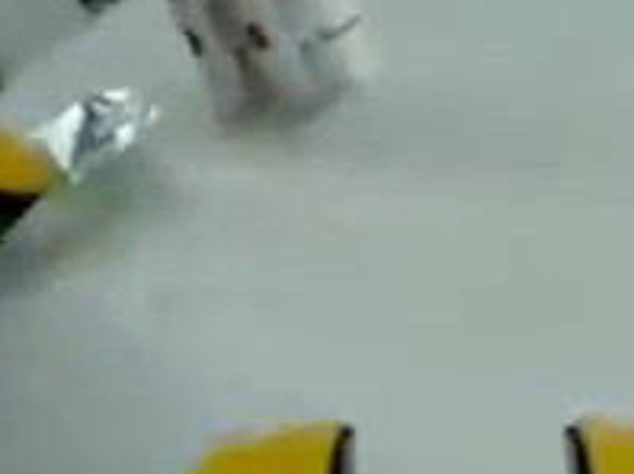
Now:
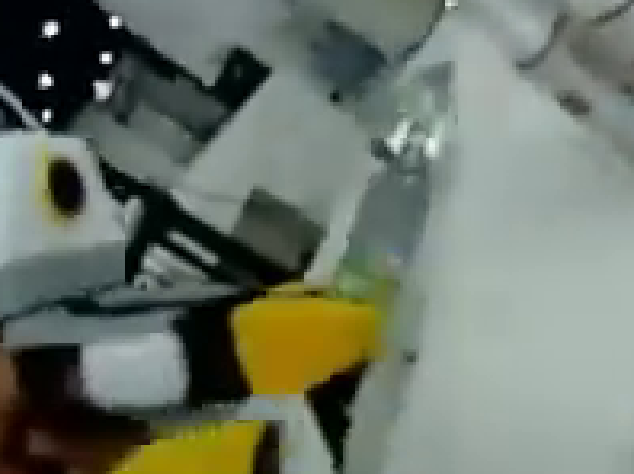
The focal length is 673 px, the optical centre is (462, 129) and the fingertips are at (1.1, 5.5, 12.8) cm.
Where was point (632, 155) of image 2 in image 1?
[219, 101]
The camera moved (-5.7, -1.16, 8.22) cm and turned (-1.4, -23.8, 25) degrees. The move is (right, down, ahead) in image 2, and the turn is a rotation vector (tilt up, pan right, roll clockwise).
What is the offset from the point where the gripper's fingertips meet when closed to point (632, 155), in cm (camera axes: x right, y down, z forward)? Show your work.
In image 1: (219, 101)
Lens distortion: too large to triangulate
Depth by eye ≈ 31.7 cm
Right of the camera ≈ 8.2 cm
Down from the camera ≈ 1.2 cm
From the fingertips = (right, down, depth) - fingertips = (8.2, 1.2, 31.7) - (1.1, 5.5, 12.8) = (7.1, -4.3, 18.9) cm
If I closed now, would that point be between the fingertips? no
